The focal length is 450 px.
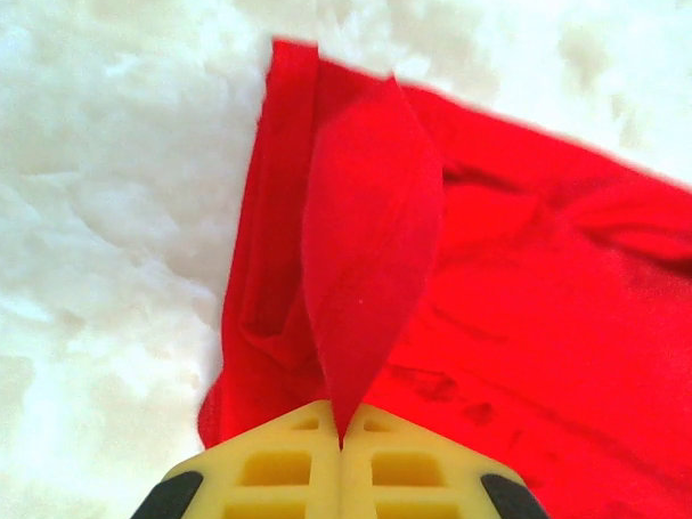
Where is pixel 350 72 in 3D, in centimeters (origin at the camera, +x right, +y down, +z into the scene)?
(0.2, -9.9, 23.8)

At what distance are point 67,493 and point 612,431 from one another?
0.804 ft

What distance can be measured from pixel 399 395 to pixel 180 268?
116 mm

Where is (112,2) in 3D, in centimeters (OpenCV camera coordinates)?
(-11.7, -12.9, 22.1)

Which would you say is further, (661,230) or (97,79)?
(661,230)

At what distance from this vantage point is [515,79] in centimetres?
26.7

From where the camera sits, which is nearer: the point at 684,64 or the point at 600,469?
the point at 600,469

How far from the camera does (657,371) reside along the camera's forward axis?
22.8 cm

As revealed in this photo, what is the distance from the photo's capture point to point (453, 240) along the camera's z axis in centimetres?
22.2

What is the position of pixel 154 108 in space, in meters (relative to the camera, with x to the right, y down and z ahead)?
(-0.093, -0.073, 0.214)

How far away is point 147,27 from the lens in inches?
8.76

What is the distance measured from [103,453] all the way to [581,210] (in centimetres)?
25.7

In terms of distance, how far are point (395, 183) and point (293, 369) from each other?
89 millimetres

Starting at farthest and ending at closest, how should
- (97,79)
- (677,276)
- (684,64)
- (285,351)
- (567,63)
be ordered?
(684,64) → (567,63) → (677,276) → (97,79) → (285,351)

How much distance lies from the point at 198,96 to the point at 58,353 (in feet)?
0.440

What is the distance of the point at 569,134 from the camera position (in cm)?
26.7

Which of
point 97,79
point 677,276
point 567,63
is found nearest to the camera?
point 97,79

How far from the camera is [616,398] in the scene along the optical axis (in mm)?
222

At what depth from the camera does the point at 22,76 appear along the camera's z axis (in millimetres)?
204

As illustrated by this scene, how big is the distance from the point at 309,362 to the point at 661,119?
0.889ft

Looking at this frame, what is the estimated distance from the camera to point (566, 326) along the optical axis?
0.225 m

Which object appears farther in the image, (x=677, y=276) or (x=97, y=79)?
(x=677, y=276)

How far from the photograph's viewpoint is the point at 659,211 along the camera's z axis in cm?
25.4
